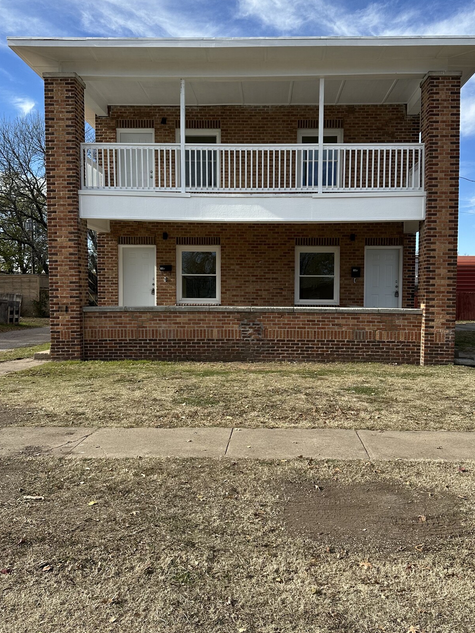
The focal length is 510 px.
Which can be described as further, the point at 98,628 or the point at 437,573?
the point at 437,573

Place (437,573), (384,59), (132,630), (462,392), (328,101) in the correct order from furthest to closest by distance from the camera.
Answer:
1. (328,101)
2. (384,59)
3. (462,392)
4. (437,573)
5. (132,630)

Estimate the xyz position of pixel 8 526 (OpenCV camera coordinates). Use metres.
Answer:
(-1.42, 1.30, 3.19)

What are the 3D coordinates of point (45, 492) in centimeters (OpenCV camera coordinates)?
(-138, 127, 372)

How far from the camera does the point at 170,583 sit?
258cm

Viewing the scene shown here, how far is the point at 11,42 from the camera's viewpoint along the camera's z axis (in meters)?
9.28

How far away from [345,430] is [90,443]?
8.33ft

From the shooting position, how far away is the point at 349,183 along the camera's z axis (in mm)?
10488

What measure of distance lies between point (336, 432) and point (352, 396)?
1.73m

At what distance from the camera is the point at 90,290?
85.9 ft

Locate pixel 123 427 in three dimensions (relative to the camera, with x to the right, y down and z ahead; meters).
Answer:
(-1.19, 1.17, 5.39)

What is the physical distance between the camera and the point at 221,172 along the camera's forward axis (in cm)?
1109

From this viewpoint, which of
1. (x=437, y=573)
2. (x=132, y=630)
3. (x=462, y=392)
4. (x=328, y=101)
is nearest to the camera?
(x=132, y=630)

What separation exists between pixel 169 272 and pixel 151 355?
3127mm

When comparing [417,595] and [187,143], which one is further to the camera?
[187,143]

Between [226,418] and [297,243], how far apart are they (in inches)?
292

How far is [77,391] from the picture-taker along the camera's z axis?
7274mm

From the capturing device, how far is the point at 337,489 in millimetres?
3749

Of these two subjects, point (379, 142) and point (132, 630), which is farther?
point (379, 142)

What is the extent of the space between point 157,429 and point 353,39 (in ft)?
25.4

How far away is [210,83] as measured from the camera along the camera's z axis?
1078cm

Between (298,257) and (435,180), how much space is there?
3.92 meters

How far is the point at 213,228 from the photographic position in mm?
12382
